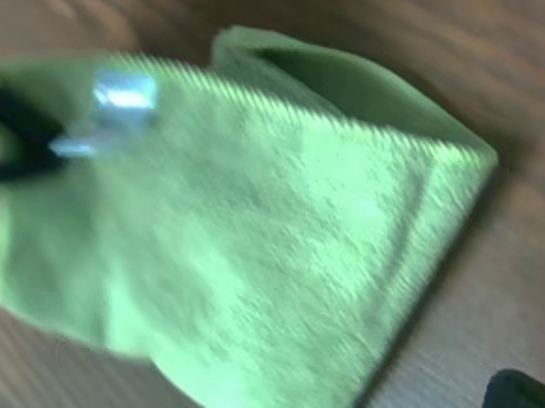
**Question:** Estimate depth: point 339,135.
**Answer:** Somewhere near 7.4 inches.

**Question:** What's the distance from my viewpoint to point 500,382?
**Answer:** Looks like 3.7 inches.

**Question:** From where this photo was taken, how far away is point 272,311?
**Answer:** That's 8.3 inches.

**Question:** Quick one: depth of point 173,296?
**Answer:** Its depth is about 8.9 inches.

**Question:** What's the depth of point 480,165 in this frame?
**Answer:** Approximately 7.5 inches.

